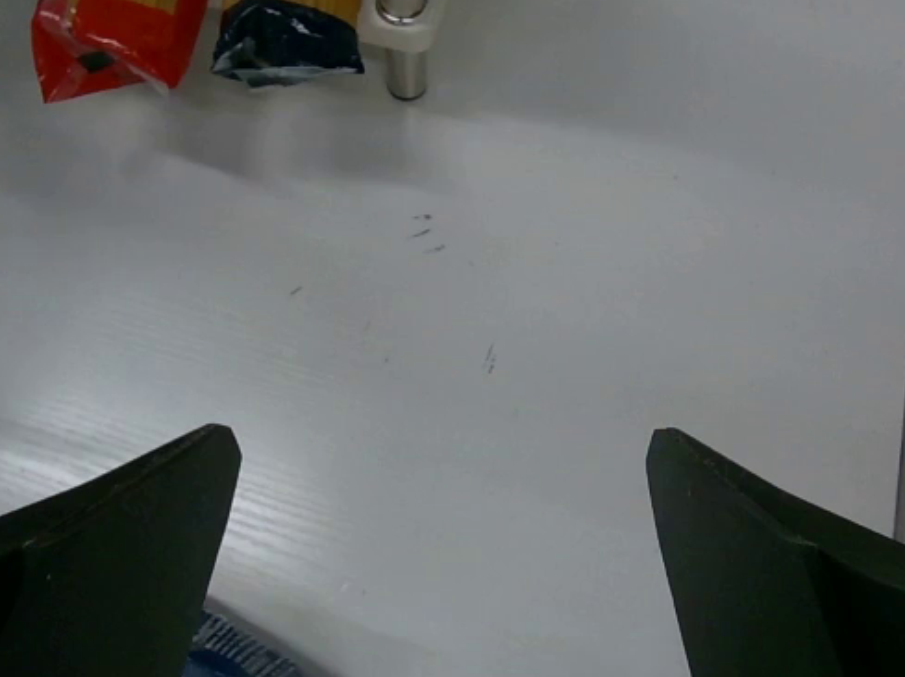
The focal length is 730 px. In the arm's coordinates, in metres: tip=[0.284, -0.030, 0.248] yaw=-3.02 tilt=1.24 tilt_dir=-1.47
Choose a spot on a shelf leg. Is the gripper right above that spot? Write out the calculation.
Shelf leg: at (402, 4)
Where the gripper would land: (434, 554)
Gap right in the picture ≈ -0.023 m
Gap up in the picture ≈ 0.277 m
Picture right, in the arm's axes = (cos(yaw), sin(yaw)) = (cos(-3.02), sin(-3.02)) = (-0.993, -0.121)
Picture up, in the arm's axes = (-sin(yaw), cos(yaw)) = (0.121, -0.993)
Move = gap right · picture right + gap up · picture up = -0.023 · (-0.993, -0.121) + 0.277 · (0.121, -0.993) = (0.056, -0.272) m
Target = tip + move = (0.284, -0.030) + (0.056, -0.272) = (0.340, -0.302) m
Length of the move = √(0.056² + (-0.272)²) = 0.278 m
Lined up (within 0.02 m)? 0.278 ≥ 0.02, so no
